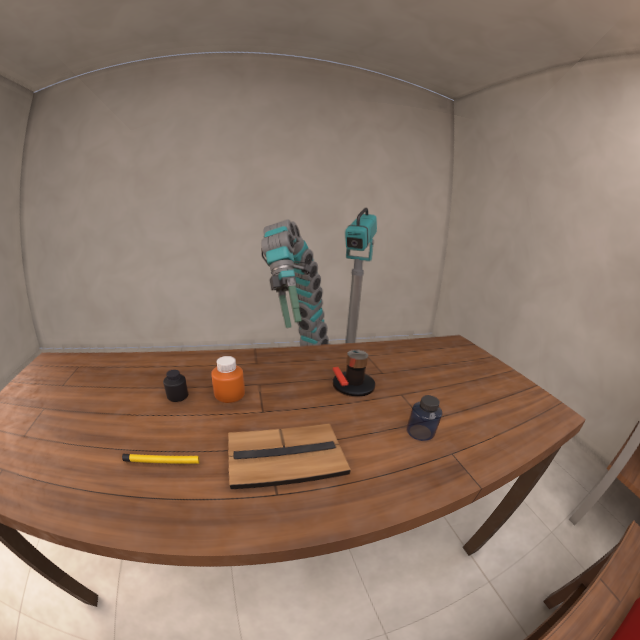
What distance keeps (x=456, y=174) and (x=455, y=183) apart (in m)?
0.111

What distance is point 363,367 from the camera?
2.376 feet

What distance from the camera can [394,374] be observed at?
83.2cm

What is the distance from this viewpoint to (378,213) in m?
2.688

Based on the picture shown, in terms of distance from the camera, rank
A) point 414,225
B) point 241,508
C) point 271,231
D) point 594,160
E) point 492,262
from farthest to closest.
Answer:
1. point 414,225
2. point 492,262
3. point 594,160
4. point 271,231
5. point 241,508

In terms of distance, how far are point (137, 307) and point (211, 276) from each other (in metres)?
0.843

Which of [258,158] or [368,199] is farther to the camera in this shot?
[368,199]

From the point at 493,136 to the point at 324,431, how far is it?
305.5cm

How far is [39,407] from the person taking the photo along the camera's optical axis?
46.2cm

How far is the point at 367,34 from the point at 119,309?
343.2 centimetres

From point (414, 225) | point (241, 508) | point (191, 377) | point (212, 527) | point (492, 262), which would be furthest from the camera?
point (414, 225)

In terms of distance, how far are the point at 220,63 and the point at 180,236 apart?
1.779m

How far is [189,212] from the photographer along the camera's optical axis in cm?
222.6

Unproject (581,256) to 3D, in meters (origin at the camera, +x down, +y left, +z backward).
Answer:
(-0.472, -1.944, -1.401)

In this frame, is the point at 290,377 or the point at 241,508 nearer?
the point at 241,508

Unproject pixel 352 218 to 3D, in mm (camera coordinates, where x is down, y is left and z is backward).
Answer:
(-1005, -322, -2642)

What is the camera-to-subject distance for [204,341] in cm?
268.0

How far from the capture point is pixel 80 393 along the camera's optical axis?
566 mm

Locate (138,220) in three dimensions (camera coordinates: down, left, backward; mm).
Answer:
(-920, 1679, -2105)

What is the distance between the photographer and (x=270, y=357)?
2.927 ft

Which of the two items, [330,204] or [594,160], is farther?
[330,204]

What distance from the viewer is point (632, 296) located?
100.7 centimetres

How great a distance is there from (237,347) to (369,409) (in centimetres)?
225.7
